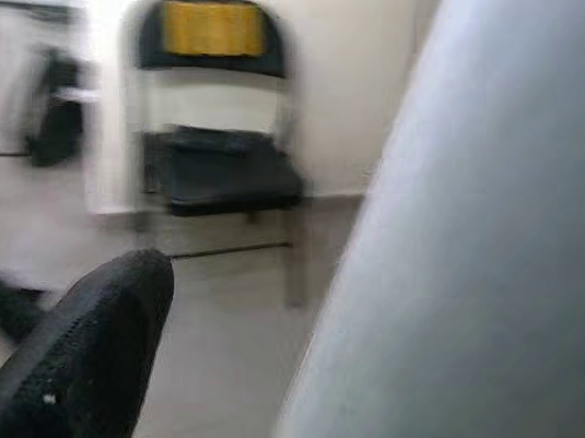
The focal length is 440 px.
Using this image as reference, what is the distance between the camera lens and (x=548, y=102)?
0.069m

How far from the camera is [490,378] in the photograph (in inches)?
3.19

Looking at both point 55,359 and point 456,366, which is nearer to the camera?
point 55,359

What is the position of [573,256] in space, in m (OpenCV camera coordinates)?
(0.044, 0.006, 0.072)

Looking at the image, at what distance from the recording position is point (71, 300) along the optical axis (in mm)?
74

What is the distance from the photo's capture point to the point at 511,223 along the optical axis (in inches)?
2.95

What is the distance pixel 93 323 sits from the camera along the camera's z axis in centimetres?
6.9

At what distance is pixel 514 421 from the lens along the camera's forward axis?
0.081 meters

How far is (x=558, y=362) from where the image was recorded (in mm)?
76

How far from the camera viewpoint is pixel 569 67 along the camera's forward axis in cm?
6.8

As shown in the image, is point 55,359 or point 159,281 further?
point 159,281

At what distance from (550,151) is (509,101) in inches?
0.40

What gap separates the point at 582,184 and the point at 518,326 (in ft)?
0.085

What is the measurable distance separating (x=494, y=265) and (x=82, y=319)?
6.9 centimetres

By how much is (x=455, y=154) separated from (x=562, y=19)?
0.082 feet

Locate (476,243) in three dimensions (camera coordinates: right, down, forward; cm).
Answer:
(3.2, 0.4, 7.9)

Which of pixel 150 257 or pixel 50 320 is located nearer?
pixel 50 320

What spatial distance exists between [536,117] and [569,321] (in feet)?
0.111

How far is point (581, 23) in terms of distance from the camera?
0.215 ft

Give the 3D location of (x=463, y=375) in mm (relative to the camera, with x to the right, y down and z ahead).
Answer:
(31, 29, 83)

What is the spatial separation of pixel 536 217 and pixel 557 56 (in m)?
0.025
